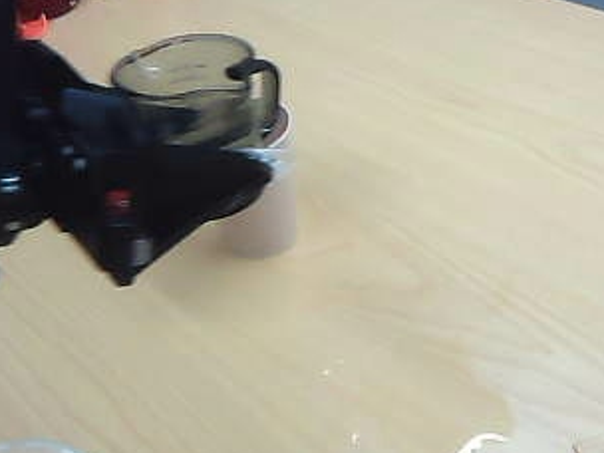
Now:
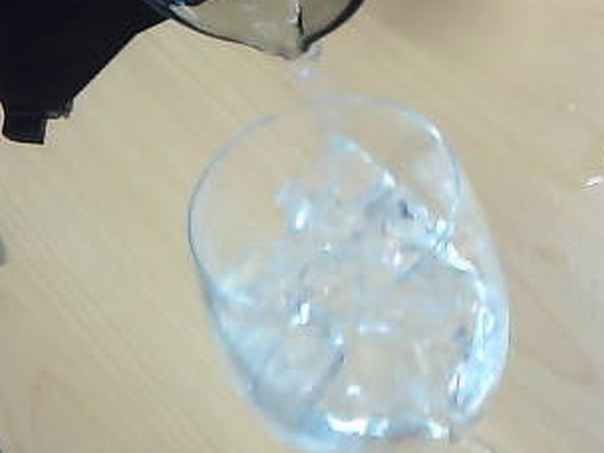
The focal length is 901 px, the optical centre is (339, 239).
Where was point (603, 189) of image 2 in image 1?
[346, 452]
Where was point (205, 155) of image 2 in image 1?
out of view
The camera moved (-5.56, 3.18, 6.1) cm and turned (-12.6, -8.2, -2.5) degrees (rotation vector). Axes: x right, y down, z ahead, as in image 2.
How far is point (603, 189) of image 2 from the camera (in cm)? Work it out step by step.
In image 1: (346, 452)
Lens distortion: small
With the camera's turn undone = (346, 452) rotated by (12.6, 8.2, 2.5) degrees = (470, 254)
Parallax in x = 470 − 603 = -133 px
Pixels from centre = 470 − 339 = 131 px
Depth = (focal length × move right − pixels from centre × move ahead) ÷ parallax = (901 × (-5.56) − 131 × 6.1) ÷ (-133) = (-5009.56 − 799.1) ÷ (-133) = -5808.66 ÷ (-133) = 43.7 cm
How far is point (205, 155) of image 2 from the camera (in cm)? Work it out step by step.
In image 1: out of view, so can't triangulate
Depth ≈ 51.2 cm
